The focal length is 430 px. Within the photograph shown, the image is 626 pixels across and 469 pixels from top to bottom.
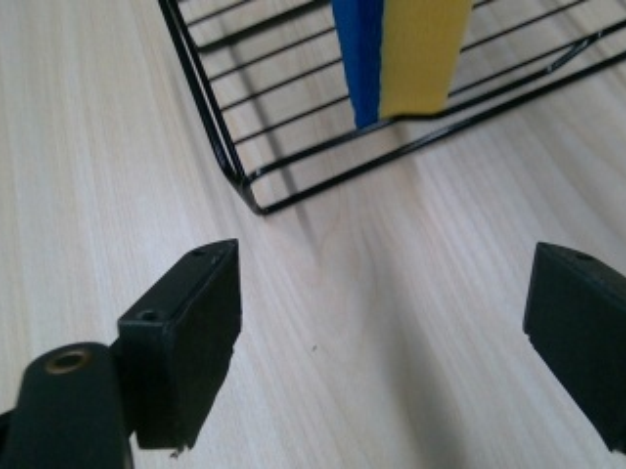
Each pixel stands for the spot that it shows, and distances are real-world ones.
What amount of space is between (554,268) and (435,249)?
9.5 cm

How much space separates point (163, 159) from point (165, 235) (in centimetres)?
4.2

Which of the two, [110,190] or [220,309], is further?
[110,190]

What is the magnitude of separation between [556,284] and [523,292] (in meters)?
0.092

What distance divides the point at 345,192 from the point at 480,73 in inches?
3.62

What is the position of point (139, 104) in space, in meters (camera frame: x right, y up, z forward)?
(-0.093, 0.070, 0.235)

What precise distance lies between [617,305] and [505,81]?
0.167m

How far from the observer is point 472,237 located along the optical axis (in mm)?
178

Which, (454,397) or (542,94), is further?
(542,94)

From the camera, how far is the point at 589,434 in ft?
0.480

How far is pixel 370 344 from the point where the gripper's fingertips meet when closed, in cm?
7.1

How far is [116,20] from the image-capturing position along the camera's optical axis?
0.260 metres

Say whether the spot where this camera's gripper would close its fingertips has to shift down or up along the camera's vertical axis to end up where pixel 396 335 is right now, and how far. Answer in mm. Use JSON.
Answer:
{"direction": "down", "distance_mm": 34}

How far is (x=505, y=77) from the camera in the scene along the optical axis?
20.3cm

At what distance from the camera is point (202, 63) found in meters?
0.236

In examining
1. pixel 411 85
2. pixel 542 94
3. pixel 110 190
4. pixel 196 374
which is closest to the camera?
pixel 196 374

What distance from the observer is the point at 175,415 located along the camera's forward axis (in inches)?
2.75

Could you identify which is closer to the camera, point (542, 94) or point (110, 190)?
point (542, 94)

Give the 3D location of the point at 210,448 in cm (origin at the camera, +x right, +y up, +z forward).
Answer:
(-4.0, -8.4, 16.8)

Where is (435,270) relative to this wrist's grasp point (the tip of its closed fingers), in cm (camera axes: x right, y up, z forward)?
(3.5, -0.9, 6.5)

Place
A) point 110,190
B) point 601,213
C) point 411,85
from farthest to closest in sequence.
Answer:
point 110,190 → point 601,213 → point 411,85

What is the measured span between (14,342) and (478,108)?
0.785 ft

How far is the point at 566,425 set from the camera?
0.149m

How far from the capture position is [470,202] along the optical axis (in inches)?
7.24

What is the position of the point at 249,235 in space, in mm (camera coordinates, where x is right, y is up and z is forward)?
(-29, 0, 197)

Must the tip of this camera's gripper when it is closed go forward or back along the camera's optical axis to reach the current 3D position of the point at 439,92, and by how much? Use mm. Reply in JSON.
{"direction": "forward", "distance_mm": 31}

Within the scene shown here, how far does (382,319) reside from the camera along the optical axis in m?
0.173
